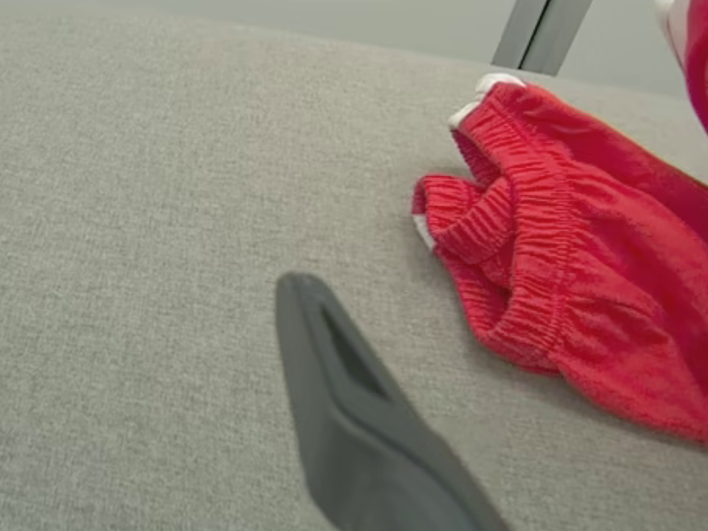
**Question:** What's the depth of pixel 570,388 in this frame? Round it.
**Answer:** around 0.29 meters

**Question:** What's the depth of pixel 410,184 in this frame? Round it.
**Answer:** around 0.37 meters

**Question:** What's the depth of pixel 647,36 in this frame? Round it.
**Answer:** around 0.93 meters

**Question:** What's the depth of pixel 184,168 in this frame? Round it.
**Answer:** around 0.33 meters

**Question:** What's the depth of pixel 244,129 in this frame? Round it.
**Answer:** around 0.38 meters

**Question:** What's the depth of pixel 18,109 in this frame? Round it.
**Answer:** around 0.34 meters

